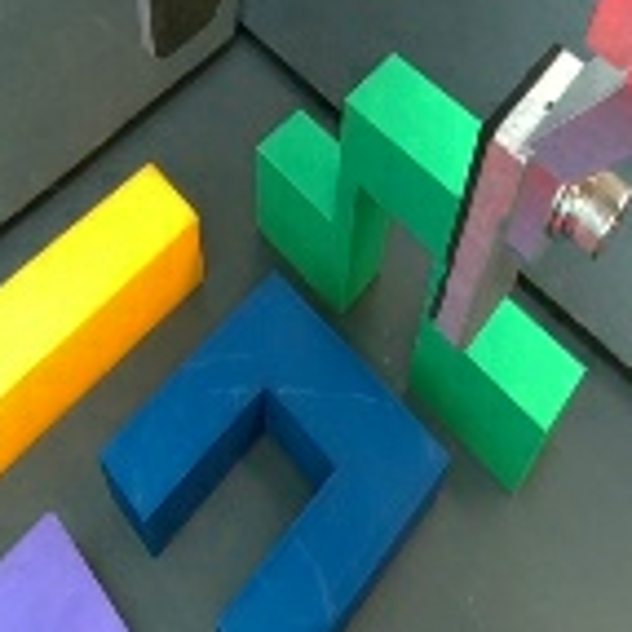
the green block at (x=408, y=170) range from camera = 26.0cm.
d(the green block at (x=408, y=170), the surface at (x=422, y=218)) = 1.6cm.
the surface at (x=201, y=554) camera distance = 28.7cm.
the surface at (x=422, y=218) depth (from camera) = 26.7cm.
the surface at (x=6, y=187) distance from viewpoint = 34.6cm.
